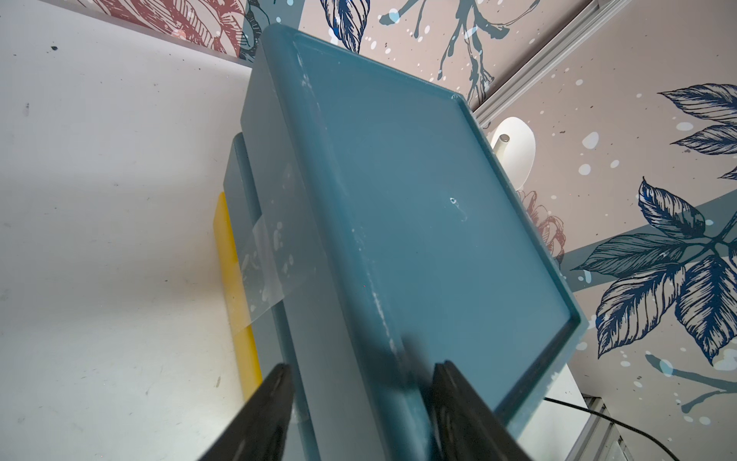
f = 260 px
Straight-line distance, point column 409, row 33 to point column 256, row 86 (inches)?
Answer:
That's roughly 20.2 inches.
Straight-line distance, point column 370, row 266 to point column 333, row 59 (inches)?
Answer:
That's roughly 4.8 inches.
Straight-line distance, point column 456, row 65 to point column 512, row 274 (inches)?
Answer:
That's roughly 25.5 inches.
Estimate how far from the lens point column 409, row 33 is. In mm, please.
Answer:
It's about 538 millimeters away.
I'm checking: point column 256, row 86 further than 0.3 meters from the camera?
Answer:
no
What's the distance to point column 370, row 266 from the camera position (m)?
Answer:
Approximately 0.101 meters.
